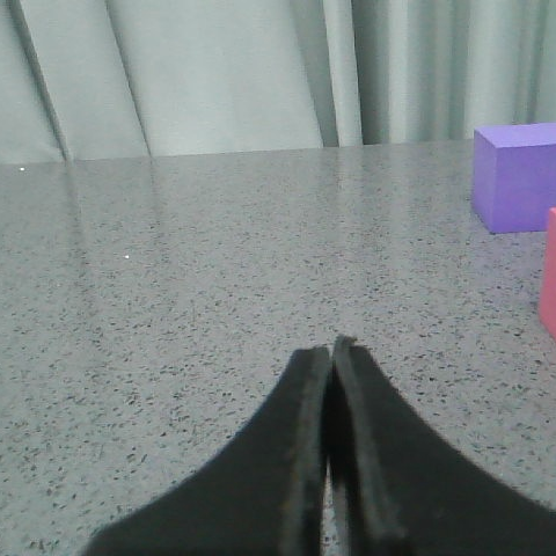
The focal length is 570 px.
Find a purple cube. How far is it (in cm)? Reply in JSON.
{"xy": [531, 168], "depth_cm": 36.4}
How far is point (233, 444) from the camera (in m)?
0.078
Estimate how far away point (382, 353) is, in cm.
26.6
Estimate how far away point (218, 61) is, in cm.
60.2
